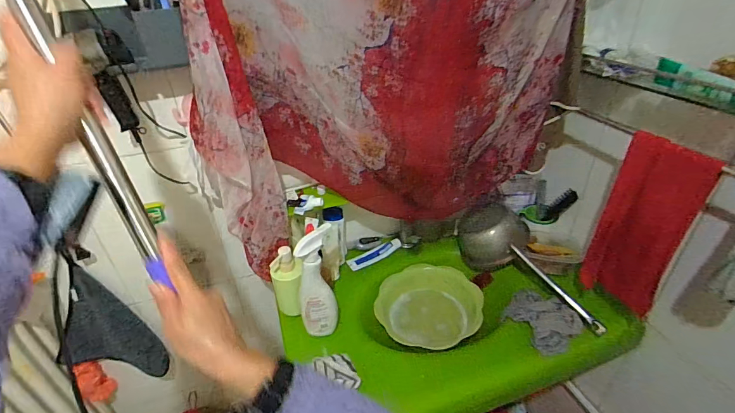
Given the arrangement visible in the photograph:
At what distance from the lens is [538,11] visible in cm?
70.9

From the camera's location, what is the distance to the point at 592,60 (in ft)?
2.58

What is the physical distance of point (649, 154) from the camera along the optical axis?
0.65 meters

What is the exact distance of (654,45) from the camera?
2.310 ft

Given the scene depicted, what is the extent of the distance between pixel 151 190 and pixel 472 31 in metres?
0.78

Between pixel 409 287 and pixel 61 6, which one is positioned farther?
pixel 409 287

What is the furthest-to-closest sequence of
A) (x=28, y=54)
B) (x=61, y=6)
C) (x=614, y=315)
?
1. (x=614, y=315)
2. (x=61, y=6)
3. (x=28, y=54)

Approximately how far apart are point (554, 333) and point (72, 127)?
893 millimetres

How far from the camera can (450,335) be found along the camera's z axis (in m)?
0.92

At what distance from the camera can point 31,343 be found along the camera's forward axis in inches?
34.88

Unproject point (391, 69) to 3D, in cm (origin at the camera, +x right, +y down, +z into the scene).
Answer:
(5.1, -28.3, 77.7)

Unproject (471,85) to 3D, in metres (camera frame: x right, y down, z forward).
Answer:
(0.216, -0.252, 0.777)

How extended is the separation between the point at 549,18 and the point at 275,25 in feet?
1.71

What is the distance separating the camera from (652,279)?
2.470 feet

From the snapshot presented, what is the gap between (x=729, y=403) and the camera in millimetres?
707

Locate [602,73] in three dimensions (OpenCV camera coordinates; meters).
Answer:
(0.462, -0.262, 0.736)

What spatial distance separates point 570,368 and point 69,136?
126.7 cm

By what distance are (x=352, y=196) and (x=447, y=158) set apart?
0.24 meters

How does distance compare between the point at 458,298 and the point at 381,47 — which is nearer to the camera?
the point at 381,47

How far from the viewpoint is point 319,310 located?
809mm

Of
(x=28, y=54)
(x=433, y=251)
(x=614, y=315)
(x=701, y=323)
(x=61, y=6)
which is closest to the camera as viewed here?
(x=28, y=54)

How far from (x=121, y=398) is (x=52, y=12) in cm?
135.6

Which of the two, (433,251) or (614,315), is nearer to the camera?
(614,315)
